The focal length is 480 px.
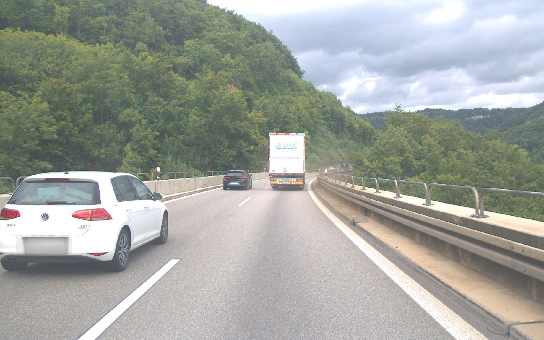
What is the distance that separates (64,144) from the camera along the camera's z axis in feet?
164

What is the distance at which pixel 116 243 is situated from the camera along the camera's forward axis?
22.1 ft

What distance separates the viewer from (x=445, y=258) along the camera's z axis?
7.59 m

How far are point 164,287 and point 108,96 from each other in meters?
59.0

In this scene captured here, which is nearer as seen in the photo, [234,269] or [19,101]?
[234,269]

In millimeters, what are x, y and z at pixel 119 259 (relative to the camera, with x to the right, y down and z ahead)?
(-2225, 1247, 7000)

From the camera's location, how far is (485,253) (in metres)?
6.05

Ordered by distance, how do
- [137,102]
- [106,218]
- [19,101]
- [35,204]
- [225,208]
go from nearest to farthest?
1. [35,204]
2. [106,218]
3. [225,208]
4. [19,101]
5. [137,102]

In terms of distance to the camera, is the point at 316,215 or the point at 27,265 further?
the point at 316,215

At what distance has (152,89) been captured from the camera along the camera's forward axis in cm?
6759

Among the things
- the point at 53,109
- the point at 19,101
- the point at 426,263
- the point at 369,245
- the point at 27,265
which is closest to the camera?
the point at 27,265

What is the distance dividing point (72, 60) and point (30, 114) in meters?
22.6

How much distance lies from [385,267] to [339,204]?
39.2ft

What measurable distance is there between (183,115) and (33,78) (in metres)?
18.4

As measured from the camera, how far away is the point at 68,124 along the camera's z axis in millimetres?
49295

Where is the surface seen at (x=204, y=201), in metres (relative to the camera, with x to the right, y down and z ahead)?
(-3.18, 1.43, 22.44)

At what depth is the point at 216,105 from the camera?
224ft

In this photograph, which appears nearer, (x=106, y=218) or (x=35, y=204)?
(x=35, y=204)

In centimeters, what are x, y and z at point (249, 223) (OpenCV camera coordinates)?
(-65, 146, 1362)

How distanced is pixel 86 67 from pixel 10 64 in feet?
31.6

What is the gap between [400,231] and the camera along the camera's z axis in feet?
35.4

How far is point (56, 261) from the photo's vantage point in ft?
17.7

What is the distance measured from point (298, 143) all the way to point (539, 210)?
204 ft
